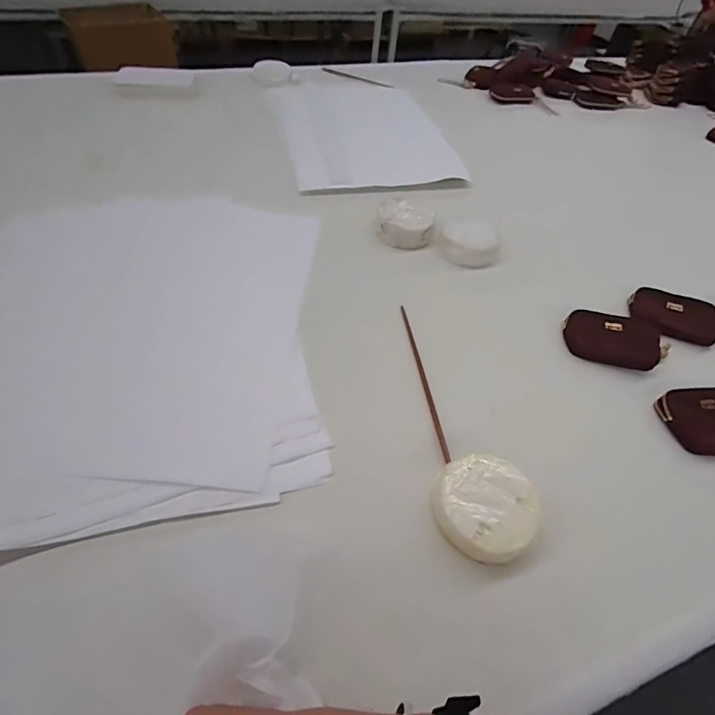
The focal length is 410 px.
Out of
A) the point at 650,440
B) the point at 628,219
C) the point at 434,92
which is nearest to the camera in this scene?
the point at 650,440

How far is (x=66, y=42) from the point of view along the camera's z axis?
1826 mm

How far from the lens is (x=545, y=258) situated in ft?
2.104

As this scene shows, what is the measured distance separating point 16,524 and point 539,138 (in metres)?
1.160

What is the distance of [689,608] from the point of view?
386 mm

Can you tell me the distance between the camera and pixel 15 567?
1.141 feet

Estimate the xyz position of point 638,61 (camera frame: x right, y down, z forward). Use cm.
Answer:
(89.1, -94.0, 131.2)

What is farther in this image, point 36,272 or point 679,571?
point 36,272

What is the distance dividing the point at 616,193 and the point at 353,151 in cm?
56.5

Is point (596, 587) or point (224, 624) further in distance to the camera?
point (596, 587)

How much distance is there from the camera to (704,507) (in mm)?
444

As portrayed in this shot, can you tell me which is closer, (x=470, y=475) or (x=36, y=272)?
(x=470, y=475)

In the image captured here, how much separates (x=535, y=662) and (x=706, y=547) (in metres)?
0.226

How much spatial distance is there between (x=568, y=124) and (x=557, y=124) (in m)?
0.031

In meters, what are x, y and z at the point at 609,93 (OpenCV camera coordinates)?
(0.684, -0.719, 1.124)

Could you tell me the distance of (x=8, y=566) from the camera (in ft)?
1.136

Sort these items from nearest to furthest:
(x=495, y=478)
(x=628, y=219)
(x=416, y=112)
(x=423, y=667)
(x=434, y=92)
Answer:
(x=423, y=667)
(x=495, y=478)
(x=628, y=219)
(x=416, y=112)
(x=434, y=92)

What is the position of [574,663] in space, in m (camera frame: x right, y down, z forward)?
(0.184, 0.260, 0.351)

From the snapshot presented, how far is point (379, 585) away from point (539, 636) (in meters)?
0.148

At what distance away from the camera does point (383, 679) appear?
1.081 feet

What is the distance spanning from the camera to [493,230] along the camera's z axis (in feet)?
2.233

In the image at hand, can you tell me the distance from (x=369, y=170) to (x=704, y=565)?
792 mm

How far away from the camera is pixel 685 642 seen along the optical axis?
369 mm
